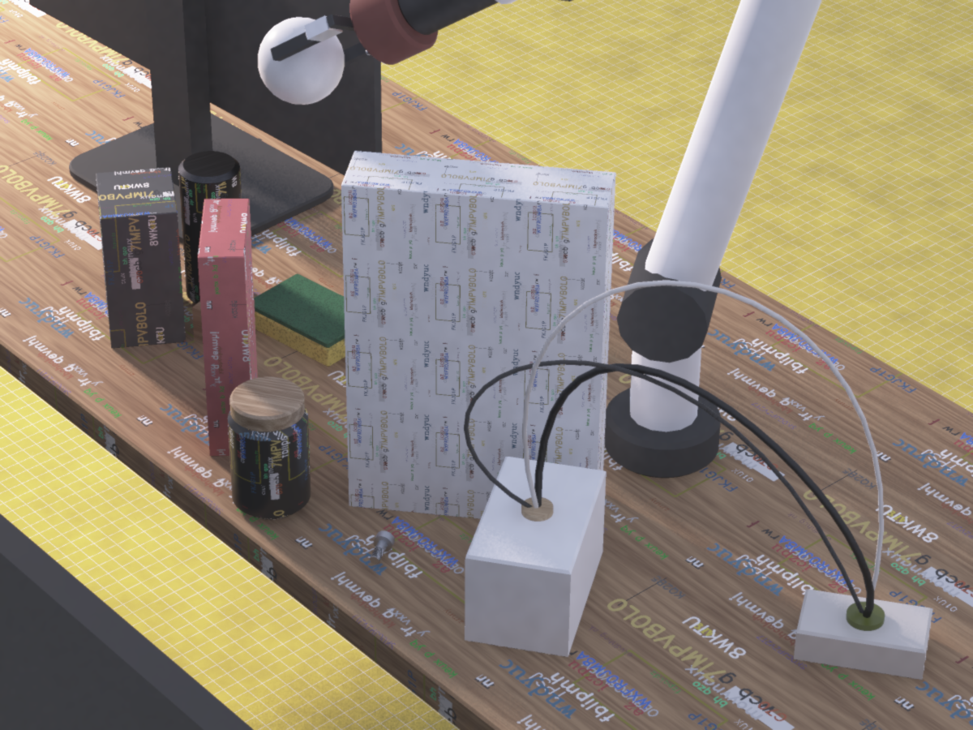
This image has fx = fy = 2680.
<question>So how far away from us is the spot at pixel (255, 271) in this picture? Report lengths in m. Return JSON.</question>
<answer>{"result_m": 2.41}</answer>
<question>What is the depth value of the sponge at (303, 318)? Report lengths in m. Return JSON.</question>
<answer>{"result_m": 2.30}</answer>
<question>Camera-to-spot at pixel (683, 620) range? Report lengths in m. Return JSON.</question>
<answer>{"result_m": 2.01}</answer>
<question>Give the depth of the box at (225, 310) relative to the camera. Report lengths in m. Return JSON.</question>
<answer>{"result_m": 2.10}</answer>
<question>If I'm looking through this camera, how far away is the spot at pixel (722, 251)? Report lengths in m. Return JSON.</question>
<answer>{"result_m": 2.07}</answer>
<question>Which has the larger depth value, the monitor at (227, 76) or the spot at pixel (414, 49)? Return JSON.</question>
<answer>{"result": "monitor at (227, 76)"}</answer>
